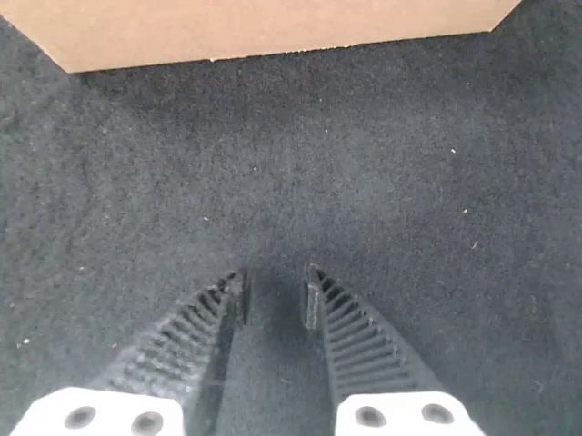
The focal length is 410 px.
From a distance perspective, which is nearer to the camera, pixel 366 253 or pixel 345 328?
pixel 345 328

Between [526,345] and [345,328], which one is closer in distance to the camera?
[345,328]

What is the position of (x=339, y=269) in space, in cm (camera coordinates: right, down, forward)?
(2.2, 2.3, 16.6)

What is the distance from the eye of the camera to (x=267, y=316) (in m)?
0.161

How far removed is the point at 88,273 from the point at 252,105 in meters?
0.092

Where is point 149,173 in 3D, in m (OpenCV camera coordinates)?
(-0.054, -0.015, 0.164)

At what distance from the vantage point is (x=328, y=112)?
0.174 metres

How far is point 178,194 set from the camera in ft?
0.539

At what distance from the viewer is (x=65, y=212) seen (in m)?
0.158

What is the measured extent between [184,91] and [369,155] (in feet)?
0.265

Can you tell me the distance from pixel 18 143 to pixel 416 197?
16.0 centimetres

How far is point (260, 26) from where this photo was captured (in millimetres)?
151

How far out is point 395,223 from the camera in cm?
17.0

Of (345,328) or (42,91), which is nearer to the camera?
(345,328)

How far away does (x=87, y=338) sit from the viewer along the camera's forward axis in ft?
0.501

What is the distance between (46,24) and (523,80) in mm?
187

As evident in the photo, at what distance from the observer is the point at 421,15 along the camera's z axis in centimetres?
16.2

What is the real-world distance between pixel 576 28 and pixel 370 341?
18.1 cm

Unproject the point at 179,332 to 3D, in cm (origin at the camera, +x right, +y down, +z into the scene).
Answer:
(-2.5, 2.9, 9.9)

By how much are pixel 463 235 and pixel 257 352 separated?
9.6 centimetres

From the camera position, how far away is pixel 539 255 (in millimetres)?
172
